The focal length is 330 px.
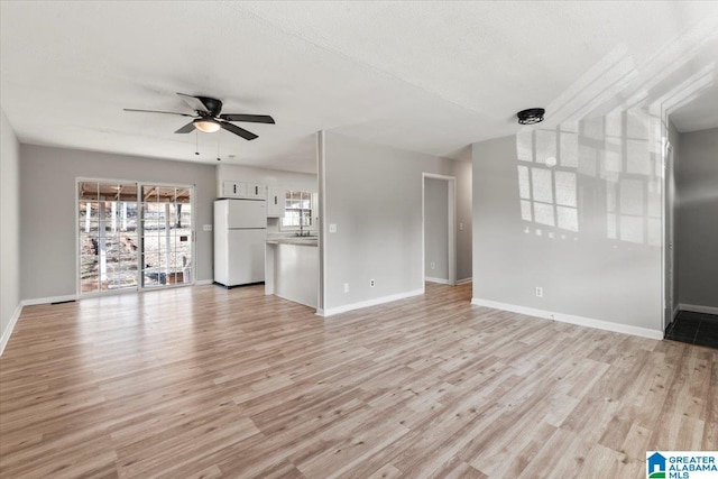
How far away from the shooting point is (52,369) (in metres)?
2.89

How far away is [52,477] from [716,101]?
243 inches

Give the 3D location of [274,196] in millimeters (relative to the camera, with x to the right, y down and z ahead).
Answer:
(-1909, -961, 7469)

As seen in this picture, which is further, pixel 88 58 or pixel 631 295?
pixel 631 295

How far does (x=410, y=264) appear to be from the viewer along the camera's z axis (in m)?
5.65

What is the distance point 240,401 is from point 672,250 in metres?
5.37

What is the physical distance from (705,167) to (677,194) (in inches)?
18.9

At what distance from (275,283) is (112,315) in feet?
7.76

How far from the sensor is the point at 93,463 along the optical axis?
1732mm

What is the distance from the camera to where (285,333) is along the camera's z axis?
3.80m

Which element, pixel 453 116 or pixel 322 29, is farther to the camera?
pixel 453 116

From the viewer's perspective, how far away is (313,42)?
228 centimetres

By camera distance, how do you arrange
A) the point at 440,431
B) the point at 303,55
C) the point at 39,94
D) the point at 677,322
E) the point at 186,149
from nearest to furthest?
the point at 440,431 < the point at 303,55 < the point at 39,94 < the point at 677,322 < the point at 186,149

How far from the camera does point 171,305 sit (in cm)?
520

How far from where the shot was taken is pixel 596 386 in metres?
2.53

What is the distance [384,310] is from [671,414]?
312 cm

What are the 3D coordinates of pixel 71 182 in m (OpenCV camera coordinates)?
(-4.84, -0.96, 5.57)

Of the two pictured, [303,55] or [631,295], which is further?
[631,295]

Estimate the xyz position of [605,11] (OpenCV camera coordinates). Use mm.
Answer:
(1466, -1356, 1973)

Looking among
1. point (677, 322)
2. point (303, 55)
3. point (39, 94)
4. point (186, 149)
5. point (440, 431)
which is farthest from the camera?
point (186, 149)

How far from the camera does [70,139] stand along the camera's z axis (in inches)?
192

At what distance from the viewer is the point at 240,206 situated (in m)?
6.74

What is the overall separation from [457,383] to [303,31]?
9.03ft
